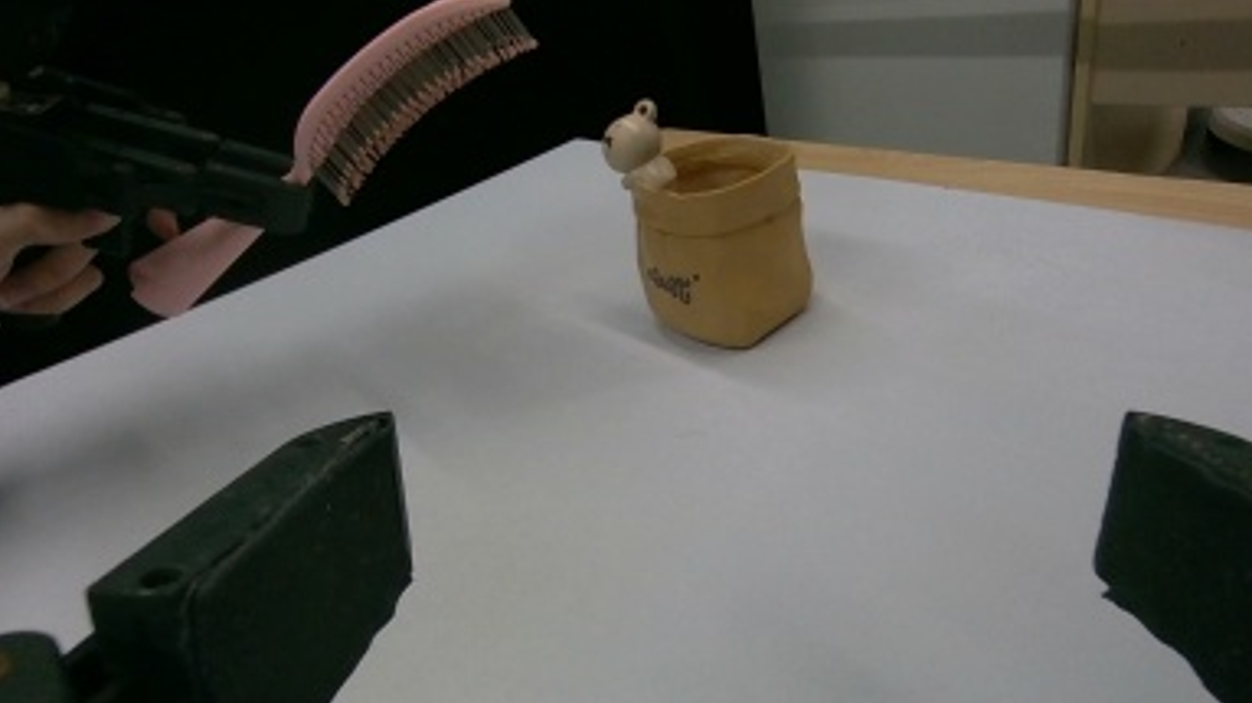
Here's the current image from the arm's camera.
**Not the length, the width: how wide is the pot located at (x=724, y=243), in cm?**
7 centimetres.

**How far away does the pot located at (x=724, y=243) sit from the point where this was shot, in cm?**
30 centimetres.

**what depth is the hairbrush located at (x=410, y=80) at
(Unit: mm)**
304 millimetres.

